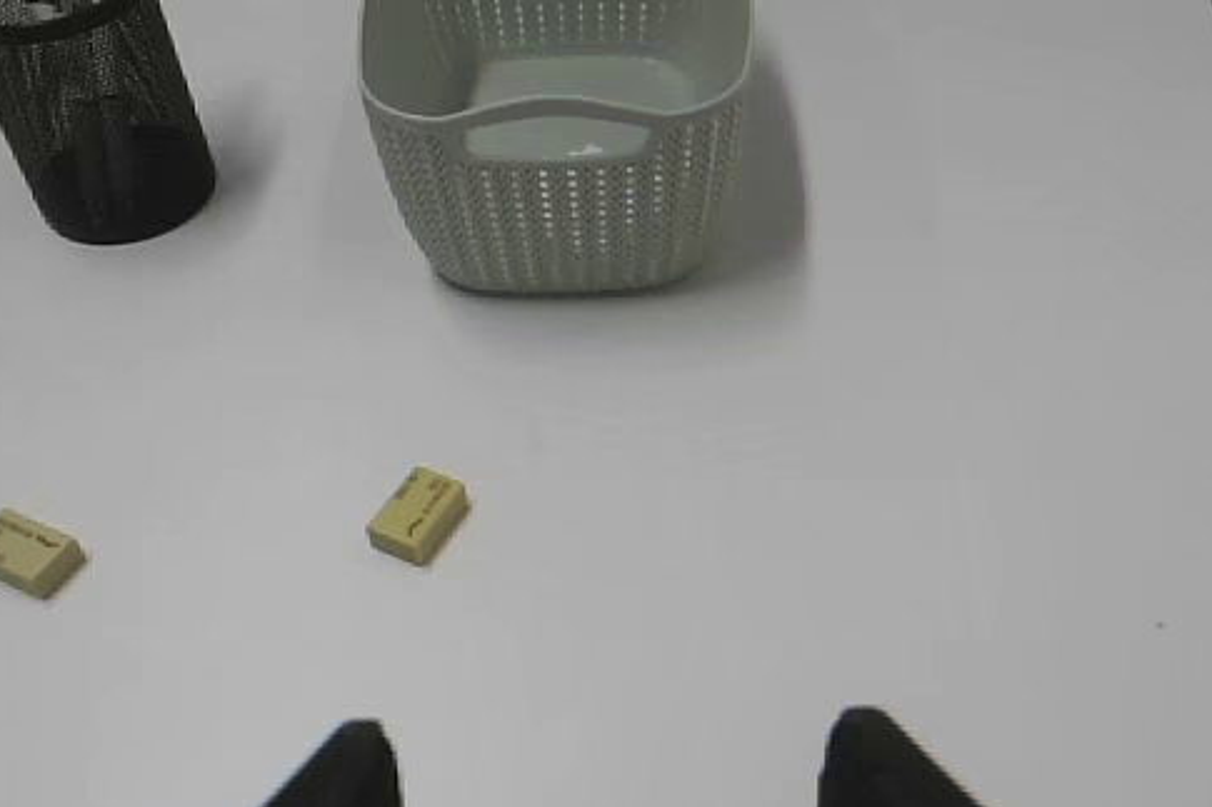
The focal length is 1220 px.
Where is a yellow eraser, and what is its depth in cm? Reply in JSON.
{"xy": [31, 555], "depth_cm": 40.5}
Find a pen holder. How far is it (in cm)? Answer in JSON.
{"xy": [81, 76], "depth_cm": 47.0}
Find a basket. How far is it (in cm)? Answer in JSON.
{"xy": [518, 206], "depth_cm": 44.5}
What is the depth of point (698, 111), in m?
0.423
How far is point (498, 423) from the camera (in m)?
0.450
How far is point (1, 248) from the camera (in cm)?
52.1
